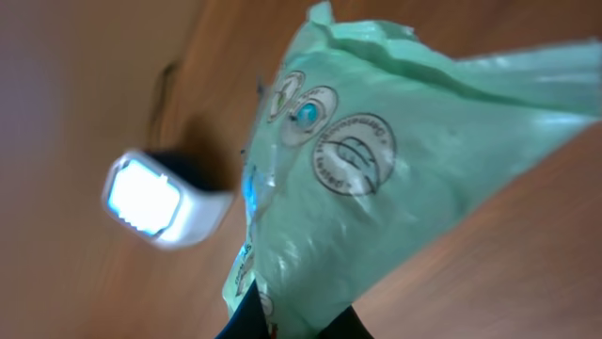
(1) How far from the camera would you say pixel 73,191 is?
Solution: 42.5 centimetres
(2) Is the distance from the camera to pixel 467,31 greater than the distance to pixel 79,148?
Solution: no
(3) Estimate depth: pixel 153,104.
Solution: 42.5 centimetres
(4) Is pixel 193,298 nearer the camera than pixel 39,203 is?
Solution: no
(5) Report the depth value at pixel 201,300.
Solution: 45.1 centimetres
